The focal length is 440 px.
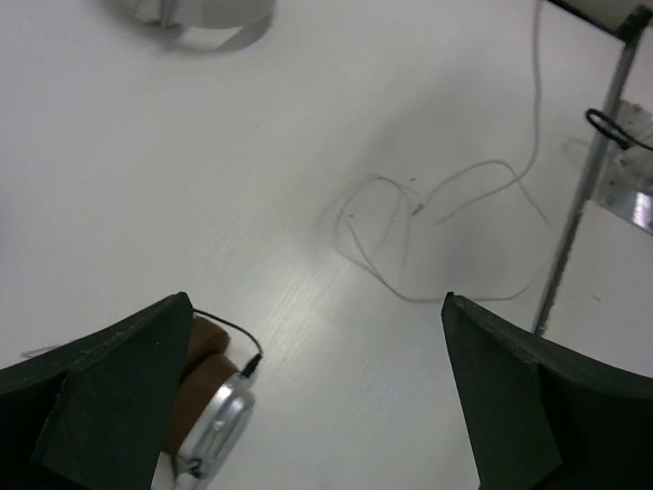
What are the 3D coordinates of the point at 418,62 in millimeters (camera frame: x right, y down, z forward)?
(121, -239, 572)

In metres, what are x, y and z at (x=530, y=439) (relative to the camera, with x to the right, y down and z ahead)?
(0.040, 0.038, 0.084)

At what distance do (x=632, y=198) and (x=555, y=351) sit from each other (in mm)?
541

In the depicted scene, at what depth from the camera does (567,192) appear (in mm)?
519

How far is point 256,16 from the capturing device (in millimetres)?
505

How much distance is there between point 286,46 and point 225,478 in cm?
47.3

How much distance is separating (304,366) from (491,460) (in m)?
0.283

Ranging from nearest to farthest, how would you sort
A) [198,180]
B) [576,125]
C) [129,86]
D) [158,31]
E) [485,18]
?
[198,180] < [129,86] < [158,31] < [576,125] < [485,18]

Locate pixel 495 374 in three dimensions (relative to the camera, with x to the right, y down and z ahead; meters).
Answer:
(0.040, 0.030, 0.102)

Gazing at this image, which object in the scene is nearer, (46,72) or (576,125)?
(46,72)

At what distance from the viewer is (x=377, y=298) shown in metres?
0.416

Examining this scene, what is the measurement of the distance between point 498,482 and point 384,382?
0.290m

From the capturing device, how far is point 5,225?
38.5cm

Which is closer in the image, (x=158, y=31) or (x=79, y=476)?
(x=79, y=476)

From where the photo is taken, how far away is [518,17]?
25.81 inches

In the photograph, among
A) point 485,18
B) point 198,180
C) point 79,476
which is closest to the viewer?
point 79,476

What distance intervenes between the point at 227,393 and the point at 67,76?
1.261ft

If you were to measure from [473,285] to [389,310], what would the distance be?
0.096 meters

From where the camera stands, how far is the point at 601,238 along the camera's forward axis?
49.1cm

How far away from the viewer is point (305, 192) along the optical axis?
45.4 centimetres

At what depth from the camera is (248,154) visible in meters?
0.462

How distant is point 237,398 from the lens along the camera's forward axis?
0.972 feet
